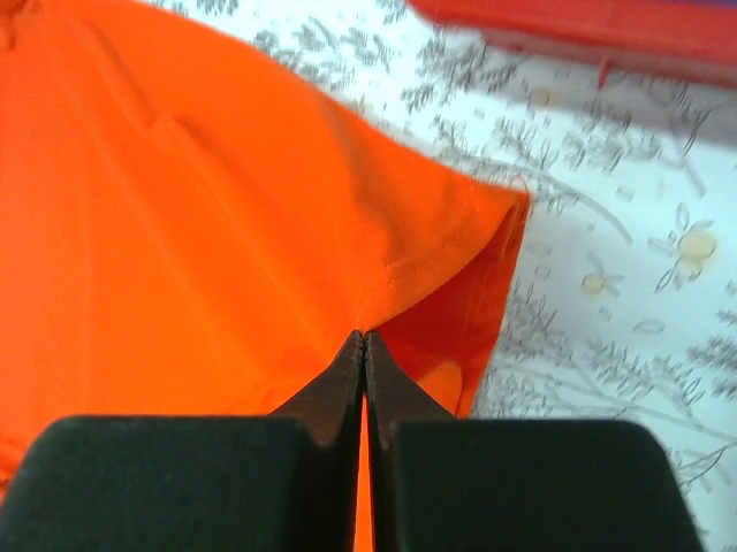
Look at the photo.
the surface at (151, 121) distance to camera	0.295 meters
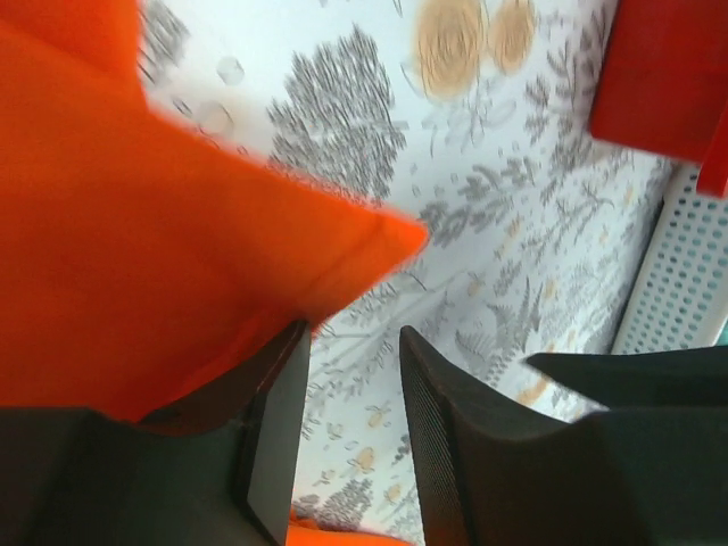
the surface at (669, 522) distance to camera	0.028 meters
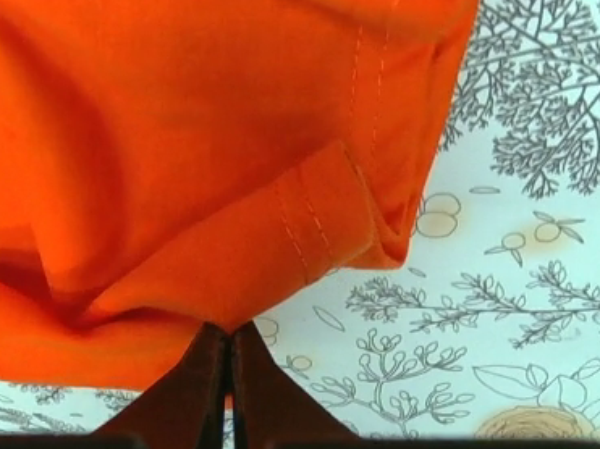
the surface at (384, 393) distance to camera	0.224 meters
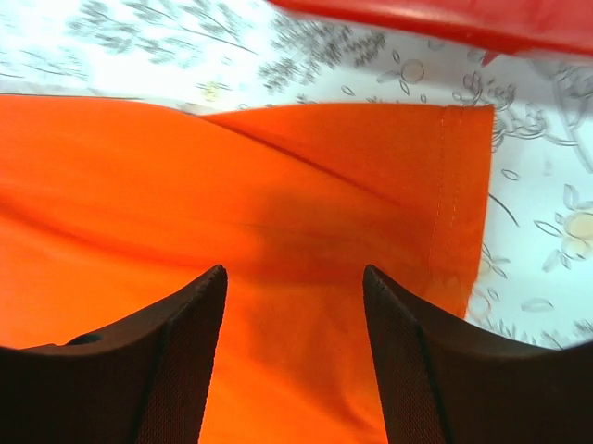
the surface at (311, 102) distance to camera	0.167 meters
